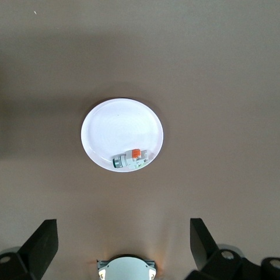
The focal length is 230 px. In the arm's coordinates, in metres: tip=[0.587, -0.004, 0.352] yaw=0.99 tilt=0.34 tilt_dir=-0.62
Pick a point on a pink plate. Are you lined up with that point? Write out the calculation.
Pink plate: at (119, 125)
Going straight down, the gripper lands at: (132, 95)
Offset right in the image ≈ -0.031 m
Offset up in the image ≈ -0.069 m
Image right, in the arm's axes = (cos(yaw), sin(yaw)) = (cos(0.99), sin(0.99)) = (0.549, 0.836)
Image up, in the arm's axes = (-sin(yaw), cos(yaw)) = (-0.836, 0.549)
Move = offset right × image right + offset up × image up = -0.031 × (0.549, 0.836) + (-0.069) × (-0.836, 0.549) = (0.041, -0.064) m
New position = tip + move = (0.587, -0.004) + (0.041, -0.064) = (0.628, -0.068) m
Length of the move = √(0.041² + (-0.064)²) = 0.076 m
Lined up (within 0.02 m)? 0.076 ≥ 0.02, so no
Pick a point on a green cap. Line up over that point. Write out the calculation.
Green cap: at (128, 159)
Going straight down, the gripper lands at: (132, 95)
Offset right in the image ≈ -0.013 m
Offset up in the image ≈ -0.141 m
Image right, in the arm's axes = (cos(yaw), sin(yaw)) = (cos(0.99), sin(0.99)) = (0.549, 0.836)
Image up, in the arm's axes = (-sin(yaw), cos(yaw)) = (-0.836, 0.549)
Move = offset right × image right + offset up × image up = -0.013 × (0.549, 0.836) + (-0.141) × (-0.836, 0.549) = (0.111, -0.088) m
New position = tip + move = (0.587, -0.004) + (0.111, -0.088) = (0.698, -0.092) m
Length of the move = √(0.111² + (-0.088)²) = 0.142 m
Lined up already (within 0.02 m)? 0.142 ≥ 0.02, so no
